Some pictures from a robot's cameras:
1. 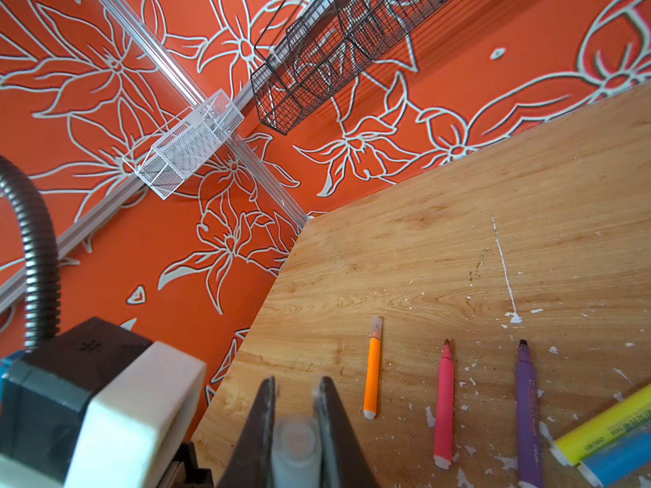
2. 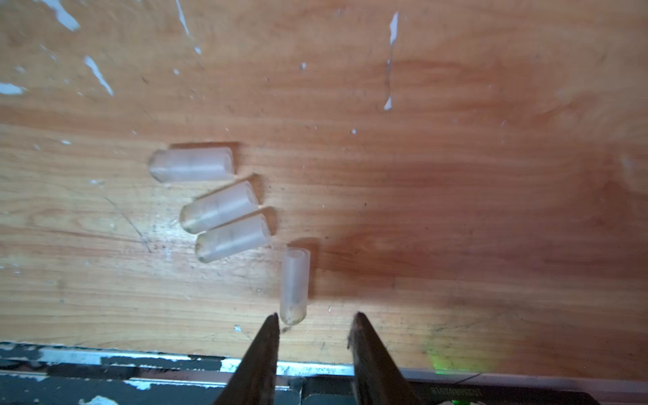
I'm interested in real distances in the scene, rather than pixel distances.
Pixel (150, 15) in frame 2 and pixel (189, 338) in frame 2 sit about 166 millimeters from each other.
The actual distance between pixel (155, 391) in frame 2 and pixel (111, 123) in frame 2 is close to 159 millimeters.
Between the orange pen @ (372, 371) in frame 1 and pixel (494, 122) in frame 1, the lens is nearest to the orange pen @ (372, 371) in frame 1.
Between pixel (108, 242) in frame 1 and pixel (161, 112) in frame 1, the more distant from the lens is pixel (161, 112) in frame 1.
